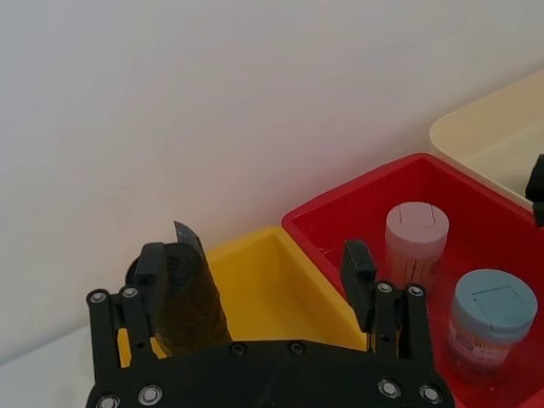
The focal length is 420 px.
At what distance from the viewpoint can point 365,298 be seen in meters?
0.154

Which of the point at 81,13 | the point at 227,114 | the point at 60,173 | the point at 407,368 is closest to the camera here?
the point at 407,368

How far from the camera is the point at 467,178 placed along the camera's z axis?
417mm

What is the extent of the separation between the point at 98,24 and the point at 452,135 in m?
0.403

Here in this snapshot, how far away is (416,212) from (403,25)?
0.653 ft

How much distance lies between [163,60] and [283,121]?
135 mm

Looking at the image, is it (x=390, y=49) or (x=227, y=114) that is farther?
(x=390, y=49)

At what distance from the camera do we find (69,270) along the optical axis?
377 millimetres

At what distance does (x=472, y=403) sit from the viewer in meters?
0.318

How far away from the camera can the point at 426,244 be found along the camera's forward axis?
349 mm

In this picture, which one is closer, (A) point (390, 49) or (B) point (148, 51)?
(B) point (148, 51)

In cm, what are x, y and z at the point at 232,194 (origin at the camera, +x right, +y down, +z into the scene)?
(-4.1, -1.0, 42.7)

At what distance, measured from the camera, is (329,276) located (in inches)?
13.58

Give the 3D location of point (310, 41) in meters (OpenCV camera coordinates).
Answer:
(0.035, -0.150, 0.389)

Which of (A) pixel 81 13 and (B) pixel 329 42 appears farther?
(B) pixel 329 42

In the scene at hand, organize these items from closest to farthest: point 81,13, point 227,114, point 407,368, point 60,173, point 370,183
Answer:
point 407,368 → point 81,13 → point 60,173 → point 227,114 → point 370,183

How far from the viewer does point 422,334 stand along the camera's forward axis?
138 mm

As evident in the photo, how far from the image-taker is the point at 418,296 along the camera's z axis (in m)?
0.148

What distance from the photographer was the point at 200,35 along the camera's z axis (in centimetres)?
33.6

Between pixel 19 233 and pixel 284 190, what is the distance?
0.854 ft

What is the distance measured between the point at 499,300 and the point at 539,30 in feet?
1.376

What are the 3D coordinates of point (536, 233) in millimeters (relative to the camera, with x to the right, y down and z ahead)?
(221, 25, 356)

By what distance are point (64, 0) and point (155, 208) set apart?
183mm
